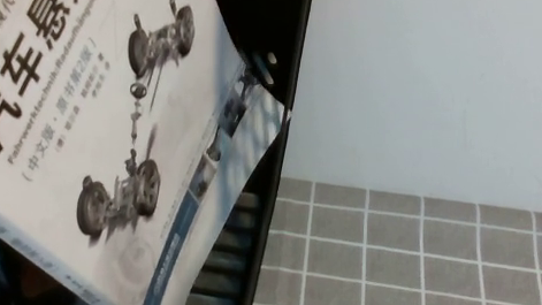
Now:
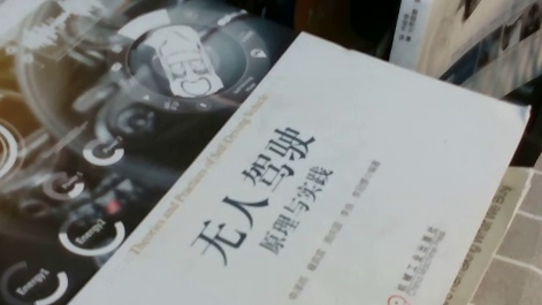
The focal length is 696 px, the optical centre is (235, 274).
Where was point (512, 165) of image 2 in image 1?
out of view
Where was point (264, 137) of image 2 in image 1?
out of view
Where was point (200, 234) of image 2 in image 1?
out of view
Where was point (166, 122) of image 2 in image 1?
out of view
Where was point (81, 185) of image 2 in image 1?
out of view
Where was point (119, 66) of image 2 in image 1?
out of view
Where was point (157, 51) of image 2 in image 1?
out of view
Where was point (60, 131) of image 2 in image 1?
out of view
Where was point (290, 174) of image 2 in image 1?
out of view
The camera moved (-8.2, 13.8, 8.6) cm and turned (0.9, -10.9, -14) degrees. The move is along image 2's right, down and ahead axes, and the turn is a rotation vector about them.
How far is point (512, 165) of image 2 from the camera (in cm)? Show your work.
Same point in image 1: out of view, so can't triangulate
Depth by eye ≈ 28.7 cm
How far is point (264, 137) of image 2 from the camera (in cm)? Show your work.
Same point in image 1: out of view, so can't triangulate
Depth by eye ≈ 27.0 cm
